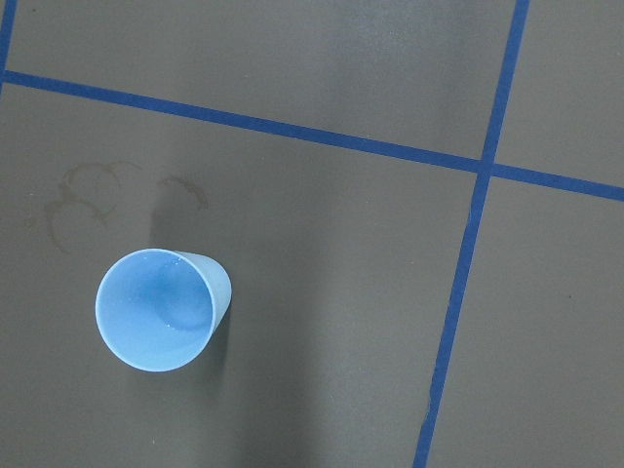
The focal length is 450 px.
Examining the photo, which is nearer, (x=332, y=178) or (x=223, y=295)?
(x=223, y=295)

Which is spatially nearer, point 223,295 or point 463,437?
point 223,295

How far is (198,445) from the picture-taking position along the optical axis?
36.6 centimetres

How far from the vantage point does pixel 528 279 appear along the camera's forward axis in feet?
1.129

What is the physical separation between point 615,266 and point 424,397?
0.176 meters

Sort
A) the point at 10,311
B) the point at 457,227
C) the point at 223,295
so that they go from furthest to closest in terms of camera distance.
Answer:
the point at 10,311 → the point at 457,227 → the point at 223,295

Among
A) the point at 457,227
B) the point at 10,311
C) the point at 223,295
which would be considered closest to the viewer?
the point at 223,295

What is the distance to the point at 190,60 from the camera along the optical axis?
1.166 feet

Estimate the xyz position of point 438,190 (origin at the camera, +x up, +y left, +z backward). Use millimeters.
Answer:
(32, -97, -346)

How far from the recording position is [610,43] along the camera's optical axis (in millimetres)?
334

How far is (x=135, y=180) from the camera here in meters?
0.362

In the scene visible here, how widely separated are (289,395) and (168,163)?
0.209m

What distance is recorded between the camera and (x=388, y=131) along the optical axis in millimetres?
347

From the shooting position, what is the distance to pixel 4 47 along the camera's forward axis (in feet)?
1.200

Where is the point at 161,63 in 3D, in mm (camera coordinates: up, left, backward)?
(134, 120, -357)

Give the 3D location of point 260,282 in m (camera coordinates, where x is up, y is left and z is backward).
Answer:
(-0.040, 0.041, -0.358)

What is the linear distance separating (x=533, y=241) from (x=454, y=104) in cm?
12.0

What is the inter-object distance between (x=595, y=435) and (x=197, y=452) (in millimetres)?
313

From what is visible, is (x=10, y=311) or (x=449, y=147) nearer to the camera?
(x=449, y=147)

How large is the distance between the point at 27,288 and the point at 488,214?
14.83 inches

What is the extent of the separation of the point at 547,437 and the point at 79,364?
378 mm

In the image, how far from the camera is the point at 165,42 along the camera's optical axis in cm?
35.6

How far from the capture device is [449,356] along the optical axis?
13.78 inches
